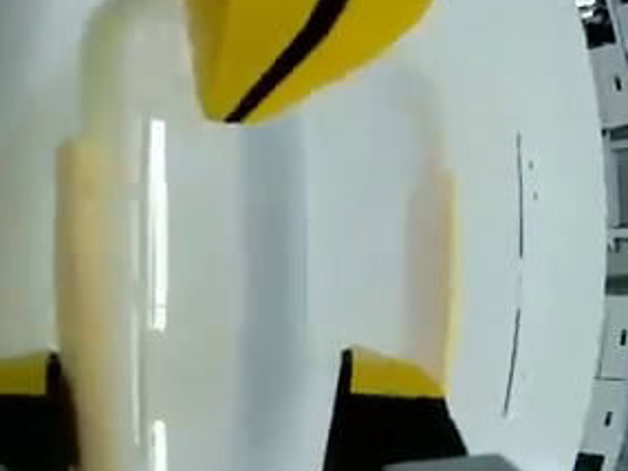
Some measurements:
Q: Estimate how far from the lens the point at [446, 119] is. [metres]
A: 0.338 metres
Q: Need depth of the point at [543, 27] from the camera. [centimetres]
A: 59.4 centimetres
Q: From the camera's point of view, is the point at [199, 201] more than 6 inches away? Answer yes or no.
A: yes
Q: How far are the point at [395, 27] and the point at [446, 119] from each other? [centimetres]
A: 27.3 centimetres
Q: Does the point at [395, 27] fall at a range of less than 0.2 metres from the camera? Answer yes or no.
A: yes
